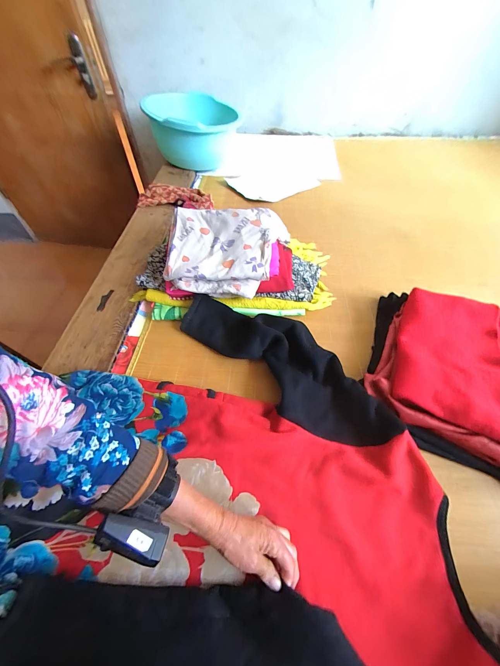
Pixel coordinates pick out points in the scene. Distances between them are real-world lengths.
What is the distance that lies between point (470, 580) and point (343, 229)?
2.705 ft

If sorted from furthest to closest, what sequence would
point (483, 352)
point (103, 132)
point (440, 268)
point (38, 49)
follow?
1. point (103, 132)
2. point (38, 49)
3. point (440, 268)
4. point (483, 352)

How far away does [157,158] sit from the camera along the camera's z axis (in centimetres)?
132.2

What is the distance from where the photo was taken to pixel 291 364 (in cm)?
51.0

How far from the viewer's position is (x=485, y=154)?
3.388 ft

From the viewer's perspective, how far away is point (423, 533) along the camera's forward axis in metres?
0.38

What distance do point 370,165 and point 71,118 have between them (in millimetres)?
1314

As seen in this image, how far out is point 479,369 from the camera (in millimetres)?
457

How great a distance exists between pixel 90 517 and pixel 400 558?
44.3 centimetres

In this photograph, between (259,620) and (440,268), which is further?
(440,268)

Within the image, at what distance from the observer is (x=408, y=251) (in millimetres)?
750

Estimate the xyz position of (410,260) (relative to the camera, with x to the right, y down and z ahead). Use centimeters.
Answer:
(45.6, -20.6, 73.4)

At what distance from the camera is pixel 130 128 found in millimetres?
1286

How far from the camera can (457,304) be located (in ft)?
1.78

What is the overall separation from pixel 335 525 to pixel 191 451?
0.24 meters

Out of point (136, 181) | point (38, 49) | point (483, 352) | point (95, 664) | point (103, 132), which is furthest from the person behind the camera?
point (136, 181)

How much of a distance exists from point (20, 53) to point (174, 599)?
174.0cm

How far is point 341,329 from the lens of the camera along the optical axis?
61.6 centimetres

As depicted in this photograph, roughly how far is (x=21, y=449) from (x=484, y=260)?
1053 millimetres

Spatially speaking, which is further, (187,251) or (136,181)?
(136,181)

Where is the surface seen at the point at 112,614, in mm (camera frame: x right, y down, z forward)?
(-161, 332, 305)

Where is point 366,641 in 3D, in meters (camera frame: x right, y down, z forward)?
(0.140, 0.369, 0.310)

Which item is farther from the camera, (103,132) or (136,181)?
(136,181)
